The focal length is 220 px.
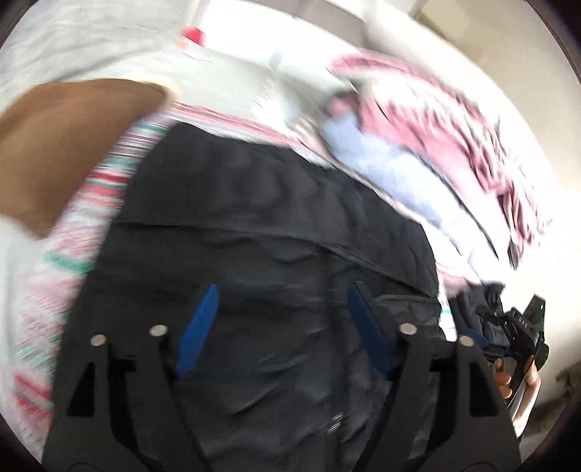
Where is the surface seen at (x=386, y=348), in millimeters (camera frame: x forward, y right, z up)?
(67, 38, -44)

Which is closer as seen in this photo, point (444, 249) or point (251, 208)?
point (251, 208)

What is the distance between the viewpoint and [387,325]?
3.02 inches

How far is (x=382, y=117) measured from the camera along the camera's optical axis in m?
0.399

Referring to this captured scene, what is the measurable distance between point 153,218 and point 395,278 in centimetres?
37.2

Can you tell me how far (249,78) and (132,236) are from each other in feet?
2.946

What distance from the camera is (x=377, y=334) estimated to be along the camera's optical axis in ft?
0.245

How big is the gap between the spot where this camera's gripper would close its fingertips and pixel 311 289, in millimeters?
153

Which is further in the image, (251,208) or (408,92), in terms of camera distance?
(408,92)

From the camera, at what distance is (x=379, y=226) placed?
1.350 feet

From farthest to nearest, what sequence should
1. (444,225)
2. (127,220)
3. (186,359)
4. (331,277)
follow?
(444,225) > (331,277) > (127,220) > (186,359)

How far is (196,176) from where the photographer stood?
30.1 centimetres

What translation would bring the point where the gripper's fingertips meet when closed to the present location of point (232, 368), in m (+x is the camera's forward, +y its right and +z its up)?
(0.037, -0.044, -0.090)

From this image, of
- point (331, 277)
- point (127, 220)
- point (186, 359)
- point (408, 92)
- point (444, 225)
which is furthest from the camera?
point (444, 225)

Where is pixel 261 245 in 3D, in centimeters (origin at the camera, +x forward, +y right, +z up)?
(28.1, -2.7, -2.1)

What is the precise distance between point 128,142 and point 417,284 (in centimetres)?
58.2

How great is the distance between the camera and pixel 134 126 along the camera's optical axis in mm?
327

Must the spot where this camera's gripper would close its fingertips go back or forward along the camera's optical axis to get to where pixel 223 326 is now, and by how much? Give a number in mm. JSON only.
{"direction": "forward", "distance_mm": 59}

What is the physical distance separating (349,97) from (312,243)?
15.87 inches

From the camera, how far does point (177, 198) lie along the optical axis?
26.2 cm

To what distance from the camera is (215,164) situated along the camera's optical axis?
0.334 meters

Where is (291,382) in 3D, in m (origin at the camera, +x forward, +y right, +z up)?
(0.183, 0.008, -0.151)

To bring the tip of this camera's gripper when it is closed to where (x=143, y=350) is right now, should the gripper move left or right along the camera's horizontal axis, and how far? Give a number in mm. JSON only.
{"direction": "left", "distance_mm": 47}

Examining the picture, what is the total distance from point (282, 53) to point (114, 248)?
212.8 centimetres

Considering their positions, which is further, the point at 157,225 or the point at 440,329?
the point at 440,329

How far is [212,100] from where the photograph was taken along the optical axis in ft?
1.748

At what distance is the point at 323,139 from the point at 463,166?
0.373m
